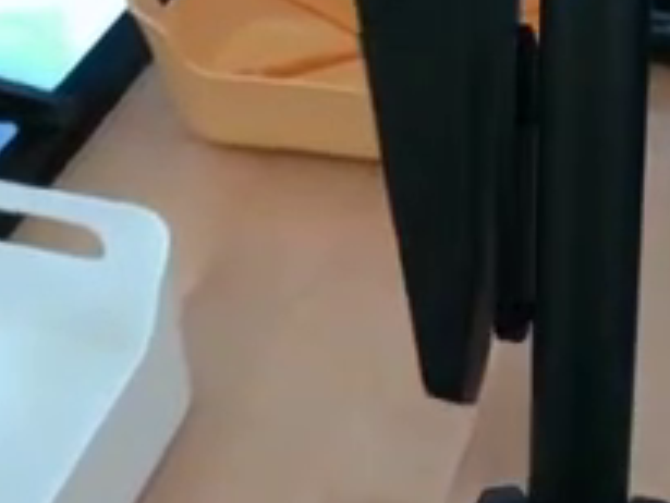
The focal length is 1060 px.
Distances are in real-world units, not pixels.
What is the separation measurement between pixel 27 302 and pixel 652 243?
0.907 feet

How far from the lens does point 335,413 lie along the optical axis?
0.433 m

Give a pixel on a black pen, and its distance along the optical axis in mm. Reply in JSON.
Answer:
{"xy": [583, 262], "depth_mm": 96}

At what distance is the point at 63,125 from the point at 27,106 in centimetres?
1.9

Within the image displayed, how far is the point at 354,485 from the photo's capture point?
1.330 ft

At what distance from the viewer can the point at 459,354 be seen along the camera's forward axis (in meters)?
0.105

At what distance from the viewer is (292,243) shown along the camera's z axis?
0.511m

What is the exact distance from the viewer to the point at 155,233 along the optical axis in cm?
40.2

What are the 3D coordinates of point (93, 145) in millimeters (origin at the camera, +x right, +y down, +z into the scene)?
(-121, -53, 579)

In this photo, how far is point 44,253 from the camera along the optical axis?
44.7 centimetres

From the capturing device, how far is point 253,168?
21.83 inches

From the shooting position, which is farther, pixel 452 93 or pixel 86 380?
pixel 86 380

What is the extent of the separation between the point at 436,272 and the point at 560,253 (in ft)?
0.041

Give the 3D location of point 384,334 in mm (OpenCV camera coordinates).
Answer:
(23, 37, 462)

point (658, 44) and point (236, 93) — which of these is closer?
point (236, 93)

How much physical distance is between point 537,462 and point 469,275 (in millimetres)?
19

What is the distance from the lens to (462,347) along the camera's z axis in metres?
0.104
